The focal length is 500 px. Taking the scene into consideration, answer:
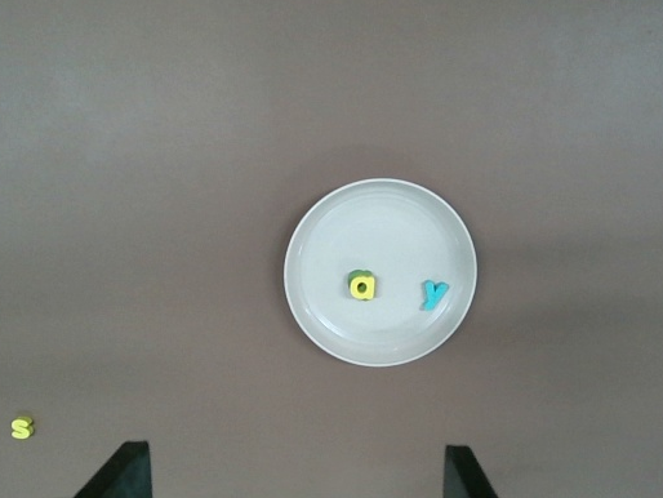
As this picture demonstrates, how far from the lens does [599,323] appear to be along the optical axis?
547 mm

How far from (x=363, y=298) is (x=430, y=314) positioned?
0.247 feet

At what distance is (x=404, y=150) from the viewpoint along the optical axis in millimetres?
514

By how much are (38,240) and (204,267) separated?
178 mm

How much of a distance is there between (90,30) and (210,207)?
0.665 feet

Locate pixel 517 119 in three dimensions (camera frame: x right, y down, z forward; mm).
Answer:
(188, -131, 509)

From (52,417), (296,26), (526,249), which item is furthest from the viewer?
(52,417)

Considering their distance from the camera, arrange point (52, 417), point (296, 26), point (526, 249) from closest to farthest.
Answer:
point (296, 26), point (526, 249), point (52, 417)

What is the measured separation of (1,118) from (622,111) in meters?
0.627

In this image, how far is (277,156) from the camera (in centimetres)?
51.5

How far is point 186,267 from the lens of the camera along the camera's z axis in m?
0.535

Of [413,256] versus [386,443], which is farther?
[386,443]

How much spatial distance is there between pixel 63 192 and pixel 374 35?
35.4 cm

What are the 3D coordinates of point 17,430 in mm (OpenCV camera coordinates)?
(-361, 208, 560)

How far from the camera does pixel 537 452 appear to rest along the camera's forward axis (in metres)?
0.575

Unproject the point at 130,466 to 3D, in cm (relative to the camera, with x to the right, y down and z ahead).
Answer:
(-5.5, 5.9, 13.3)

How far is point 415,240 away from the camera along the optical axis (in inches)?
20.69

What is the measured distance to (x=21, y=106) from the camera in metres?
0.506

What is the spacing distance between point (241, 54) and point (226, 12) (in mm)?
41

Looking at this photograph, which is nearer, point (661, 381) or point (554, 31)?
point (554, 31)

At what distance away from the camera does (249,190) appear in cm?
52.0

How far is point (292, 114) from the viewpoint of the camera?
0.507 metres
